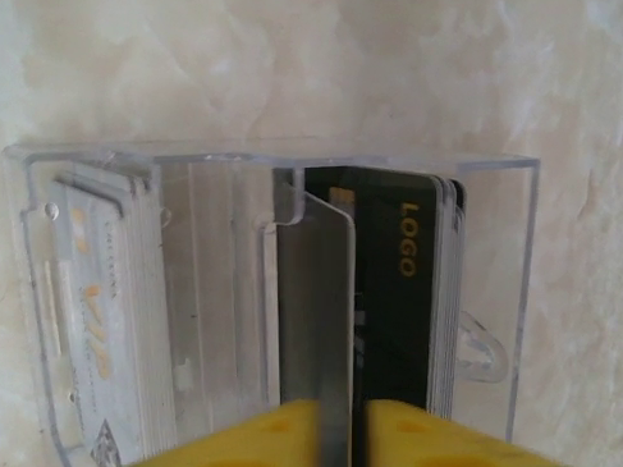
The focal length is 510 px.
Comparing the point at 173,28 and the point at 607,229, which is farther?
the point at 607,229

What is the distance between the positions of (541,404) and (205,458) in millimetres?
284

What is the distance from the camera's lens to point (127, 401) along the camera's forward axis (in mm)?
124

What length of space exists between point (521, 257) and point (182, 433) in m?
0.197

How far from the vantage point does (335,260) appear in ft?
0.338

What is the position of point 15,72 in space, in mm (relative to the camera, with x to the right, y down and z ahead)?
(-81, -44, 142)

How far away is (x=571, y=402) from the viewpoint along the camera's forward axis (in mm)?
313

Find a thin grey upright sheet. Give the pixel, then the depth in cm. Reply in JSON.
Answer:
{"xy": [317, 307], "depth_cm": 11.0}

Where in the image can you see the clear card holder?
(271,158)

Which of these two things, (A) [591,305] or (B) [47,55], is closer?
(B) [47,55]

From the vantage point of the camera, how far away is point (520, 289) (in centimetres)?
26.4

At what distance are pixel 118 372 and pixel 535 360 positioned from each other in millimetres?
241

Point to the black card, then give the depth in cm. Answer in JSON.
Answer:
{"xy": [406, 293], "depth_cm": 10.2}

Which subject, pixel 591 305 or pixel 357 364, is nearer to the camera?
pixel 357 364

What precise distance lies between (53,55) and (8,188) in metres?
0.040

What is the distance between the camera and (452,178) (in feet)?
0.313

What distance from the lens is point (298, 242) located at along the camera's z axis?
11.5 centimetres

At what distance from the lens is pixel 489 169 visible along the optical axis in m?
0.234

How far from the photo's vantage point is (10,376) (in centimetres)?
15.7

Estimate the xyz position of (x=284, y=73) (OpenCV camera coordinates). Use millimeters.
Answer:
(-9, -56, 178)
